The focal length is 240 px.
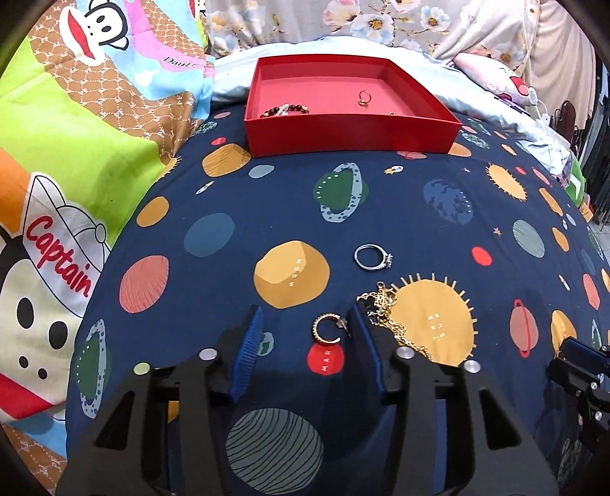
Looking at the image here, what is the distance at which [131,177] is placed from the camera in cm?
19.3

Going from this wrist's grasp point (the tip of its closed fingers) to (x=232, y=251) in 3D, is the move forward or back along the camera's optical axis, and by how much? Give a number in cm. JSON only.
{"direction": "forward", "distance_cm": 2.3}

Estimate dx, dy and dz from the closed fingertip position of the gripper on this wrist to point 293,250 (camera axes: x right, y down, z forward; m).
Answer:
(-0.007, -0.033, 0.022)

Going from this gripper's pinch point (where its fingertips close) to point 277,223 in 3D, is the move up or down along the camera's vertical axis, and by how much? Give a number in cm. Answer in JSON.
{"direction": "up", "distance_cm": 5.2}

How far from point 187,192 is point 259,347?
6.43 inches

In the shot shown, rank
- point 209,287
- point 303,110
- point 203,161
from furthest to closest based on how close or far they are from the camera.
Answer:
1. point 303,110
2. point 203,161
3. point 209,287

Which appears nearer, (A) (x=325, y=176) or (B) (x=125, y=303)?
(B) (x=125, y=303)

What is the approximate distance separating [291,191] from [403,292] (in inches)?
4.63

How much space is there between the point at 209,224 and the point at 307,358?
0.401 feet

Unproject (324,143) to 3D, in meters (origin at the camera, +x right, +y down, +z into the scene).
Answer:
(0.020, -0.106, 0.221)

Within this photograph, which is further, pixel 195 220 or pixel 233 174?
pixel 233 174

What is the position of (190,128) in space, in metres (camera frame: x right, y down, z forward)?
(-0.181, -0.188, 0.305)

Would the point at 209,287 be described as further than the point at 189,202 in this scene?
No

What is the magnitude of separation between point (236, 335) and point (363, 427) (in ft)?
0.248

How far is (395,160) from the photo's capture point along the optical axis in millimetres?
218

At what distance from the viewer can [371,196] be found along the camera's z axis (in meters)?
0.184

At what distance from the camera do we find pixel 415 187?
0.192 m

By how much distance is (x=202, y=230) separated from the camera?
167mm

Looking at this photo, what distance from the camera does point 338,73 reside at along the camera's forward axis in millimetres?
340

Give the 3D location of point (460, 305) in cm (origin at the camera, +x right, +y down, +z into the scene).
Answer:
(9.9, 3.7, 12.3)

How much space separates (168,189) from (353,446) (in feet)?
0.840

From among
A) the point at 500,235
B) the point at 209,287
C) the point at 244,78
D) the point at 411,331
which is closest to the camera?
the point at 411,331

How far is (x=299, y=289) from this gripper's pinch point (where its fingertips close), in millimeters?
12

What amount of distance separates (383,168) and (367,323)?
6.40 inches

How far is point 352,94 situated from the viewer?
1.019 feet

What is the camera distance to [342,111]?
0.915ft

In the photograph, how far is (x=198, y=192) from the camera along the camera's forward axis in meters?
0.198
